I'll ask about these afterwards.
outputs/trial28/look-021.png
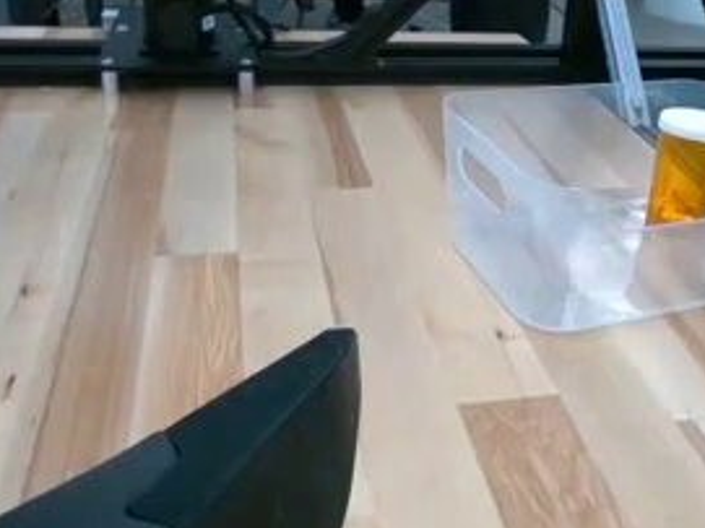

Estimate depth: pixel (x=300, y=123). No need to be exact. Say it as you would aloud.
sixty-six centimetres
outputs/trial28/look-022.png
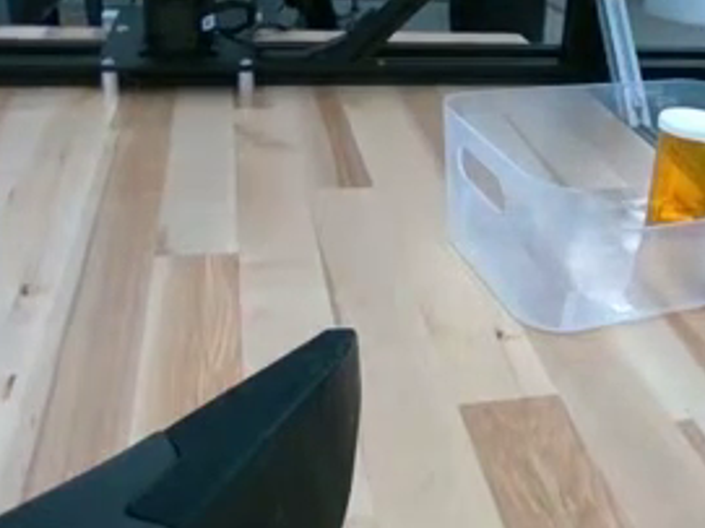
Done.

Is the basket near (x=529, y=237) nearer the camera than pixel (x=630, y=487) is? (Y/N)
N
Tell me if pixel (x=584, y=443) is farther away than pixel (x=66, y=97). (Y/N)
N
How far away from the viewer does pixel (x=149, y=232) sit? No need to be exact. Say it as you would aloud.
fifty centimetres
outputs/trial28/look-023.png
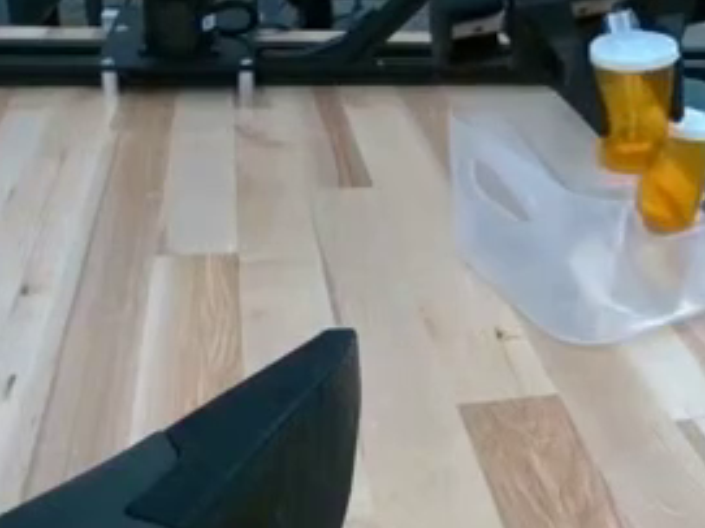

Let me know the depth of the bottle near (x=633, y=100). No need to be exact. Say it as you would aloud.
forty-two centimetres
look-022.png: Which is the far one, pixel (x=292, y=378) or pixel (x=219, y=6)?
pixel (x=219, y=6)
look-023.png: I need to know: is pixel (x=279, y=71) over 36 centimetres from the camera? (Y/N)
Y
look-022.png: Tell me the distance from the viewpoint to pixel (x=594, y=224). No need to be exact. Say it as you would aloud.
thirty-seven centimetres
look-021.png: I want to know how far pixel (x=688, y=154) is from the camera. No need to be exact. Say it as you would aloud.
forty-four centimetres
